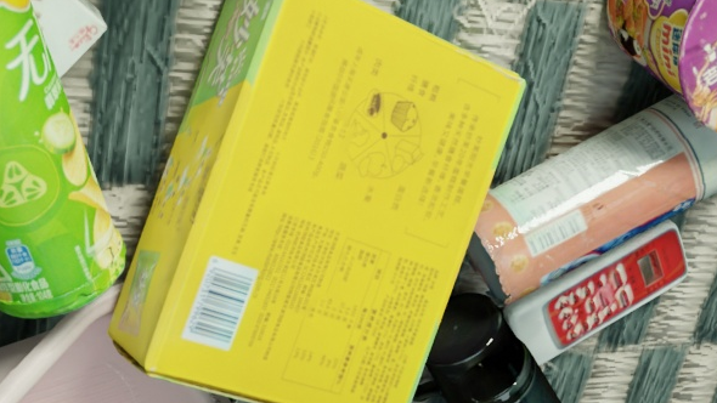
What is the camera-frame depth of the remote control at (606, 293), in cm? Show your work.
Edges: (516, 336), (682, 247)
Physical size parallel to the image plane ≈ 12.9 cm
Size in the image = √((682 - 516)² + (336 - 247)²) = 188 px
Focal length ≈ 1120 px
Distance = focal length × physical size / size in the image = 1120 × 12.9 / 188 = 76.9 cm
